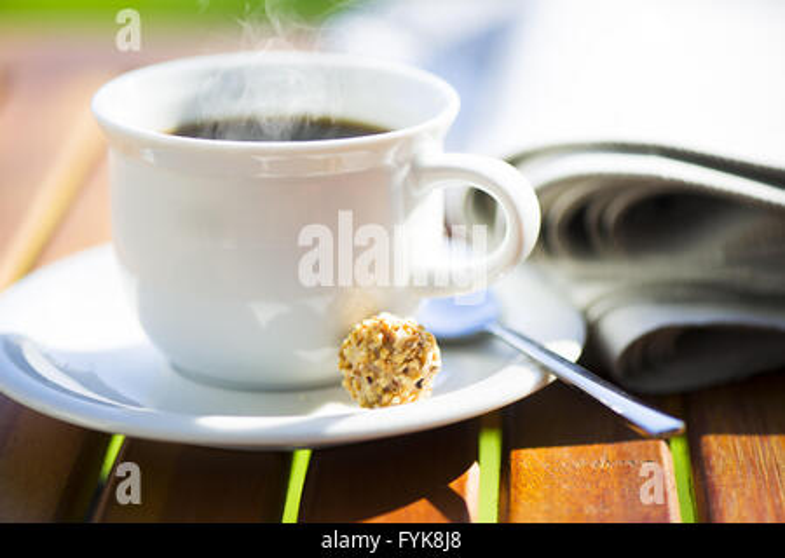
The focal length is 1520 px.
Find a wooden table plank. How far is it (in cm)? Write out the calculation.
Pixel: (396, 478)
Endpoints: (304, 492), (477, 468)
Apparent size = √((477 - 304)² + (492 - 468)²) = 175 px
Real size ≈ 4.0 cm
Depth = focal length × real size / apparent size = 1520 × 4.0 / 175 = 34.7 cm
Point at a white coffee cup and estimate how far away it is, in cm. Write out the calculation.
Pixel: (274, 196)
Endpoints: (114, 231), (518, 175)
Apparent size = √((518 - 114)² + (231 - 175)²) = 408 px
Real size ≈ 10.0 cm
Depth = focal length × real size / apparent size = 1520 × 10.0 / 408 = 37.3 cm
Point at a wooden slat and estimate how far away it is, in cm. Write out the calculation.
Pixel: (197, 485)
Endpoints: (103, 490), (285, 483)
Apparent size = √((285 - 103)² + (490 - 483)²) = 182 px
Real size ≈ 4.2 cm
Depth = focal length × real size / apparent size = 1520 × 4.2 / 182 = 35.1 cm
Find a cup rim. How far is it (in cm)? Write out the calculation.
Pixel: (276, 145)
Endpoints: (91, 107), (457, 100)
Apparent size = √((457 - 91)² + (107 - 100)²) = 366 px
Real size ≈ 9.1 cm
Depth = focal length × real size / apparent size = 1520 × 9.1 / 366 = 37.8 cm
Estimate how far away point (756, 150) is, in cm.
39.9
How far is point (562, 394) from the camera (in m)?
0.39
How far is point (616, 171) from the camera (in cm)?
40.8
